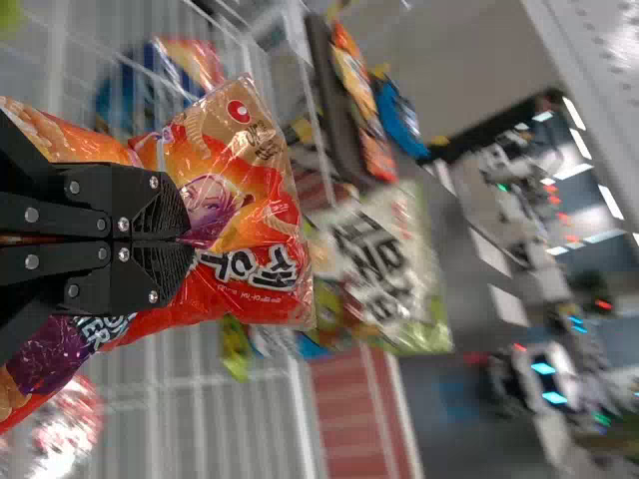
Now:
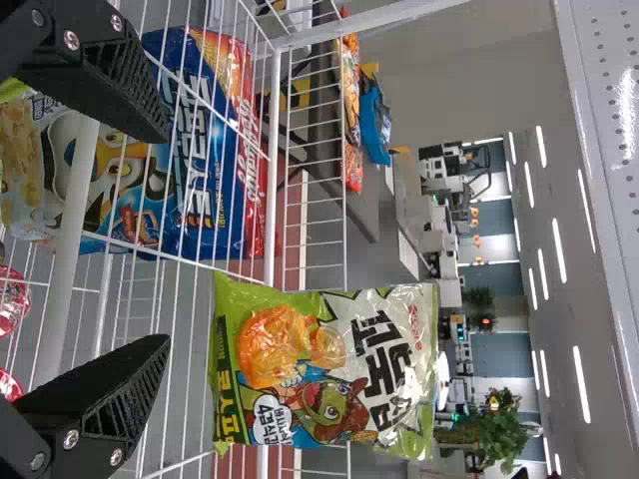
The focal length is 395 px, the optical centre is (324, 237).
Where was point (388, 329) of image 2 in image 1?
[364, 224]
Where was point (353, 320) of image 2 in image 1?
[326, 224]
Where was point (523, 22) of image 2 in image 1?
out of view
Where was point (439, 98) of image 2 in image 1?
[460, 76]
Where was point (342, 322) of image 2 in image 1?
[316, 227]
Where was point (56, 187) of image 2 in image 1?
hidden
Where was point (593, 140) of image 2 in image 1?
out of view
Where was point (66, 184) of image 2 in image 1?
hidden
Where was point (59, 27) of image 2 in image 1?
on the gripper
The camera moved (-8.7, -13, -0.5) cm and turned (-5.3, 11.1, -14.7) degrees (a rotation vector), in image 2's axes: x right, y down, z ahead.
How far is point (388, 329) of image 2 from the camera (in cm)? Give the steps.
Match in image 1: (364, 224)
Lens distortion: small
Corrected for the turn = (364, 224) rotated by (5.3, -11.1, 14.7) degrees = (295, 188)
Disparity in y = 188 - 329 = -141 px
Pixels from centre = 188 - 237 = -49 px
Depth = (focal length · move down - pixels from centre · move ahead) / disparity = (395 · (-13) - (-49) · (-0.5)) / (-141) = (-5135 - 24.5) / (-141) = -5159.5 / (-141) = 36.6 cm
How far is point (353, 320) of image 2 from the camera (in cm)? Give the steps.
Match in image 1: (326, 224)
Lens distortion: small
Corrected for the turn = (326, 224) rotated by (5.3, -11.1, 14.7) degrees = (257, 178)
Disparity in y = 178 - 320 = -142 px
Pixels from centre = 178 - 237 = -59 px
Depth = (focal length · move down - pixels from centre · move ahead) / disparity = (395 · (-13) - (-59) · (-0.5)) / (-142) = (-5135 - 29.5) / (-142) = -5164.5 / (-142) = 36.4 cm
